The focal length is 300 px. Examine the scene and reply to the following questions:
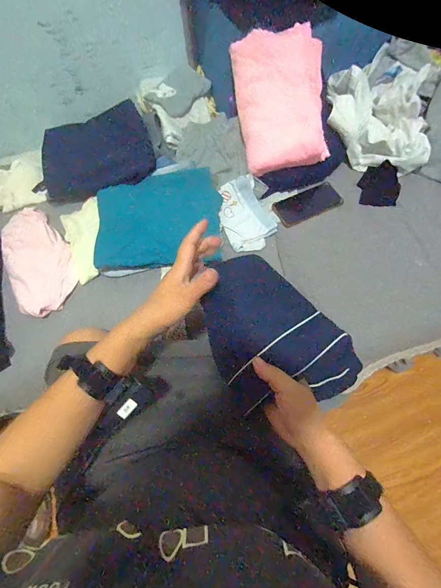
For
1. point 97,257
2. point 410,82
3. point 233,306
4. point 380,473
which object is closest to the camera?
point 233,306

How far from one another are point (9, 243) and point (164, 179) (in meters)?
0.356

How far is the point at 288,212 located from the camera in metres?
0.697

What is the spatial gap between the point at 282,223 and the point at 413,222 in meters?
0.293

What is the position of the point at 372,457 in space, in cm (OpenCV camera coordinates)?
(45.1, 48.4, 87.7)

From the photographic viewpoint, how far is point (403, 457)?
85.7cm

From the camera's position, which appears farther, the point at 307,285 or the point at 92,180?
the point at 92,180

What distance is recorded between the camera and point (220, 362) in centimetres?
38.5

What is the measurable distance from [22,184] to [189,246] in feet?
2.099

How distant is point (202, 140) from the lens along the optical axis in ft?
2.467

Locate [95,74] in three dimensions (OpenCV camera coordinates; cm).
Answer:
(-35.4, -62.1, 83.8)

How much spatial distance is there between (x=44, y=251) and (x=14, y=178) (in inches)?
11.42

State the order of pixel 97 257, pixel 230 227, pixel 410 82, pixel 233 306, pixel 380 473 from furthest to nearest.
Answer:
1. pixel 380 473
2. pixel 410 82
3. pixel 230 227
4. pixel 97 257
5. pixel 233 306

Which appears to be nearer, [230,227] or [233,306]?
[233,306]

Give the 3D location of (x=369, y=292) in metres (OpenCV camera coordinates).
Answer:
(0.310, -0.003, 0.616)

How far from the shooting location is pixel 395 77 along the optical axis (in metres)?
0.771

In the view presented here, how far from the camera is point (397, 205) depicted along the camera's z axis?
0.687 m

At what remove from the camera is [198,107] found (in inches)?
30.68

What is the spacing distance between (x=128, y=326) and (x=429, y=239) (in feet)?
2.142

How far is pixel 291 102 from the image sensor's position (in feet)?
2.169

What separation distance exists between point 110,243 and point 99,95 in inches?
22.26

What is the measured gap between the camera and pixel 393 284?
2.012ft

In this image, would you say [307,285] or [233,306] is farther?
[307,285]
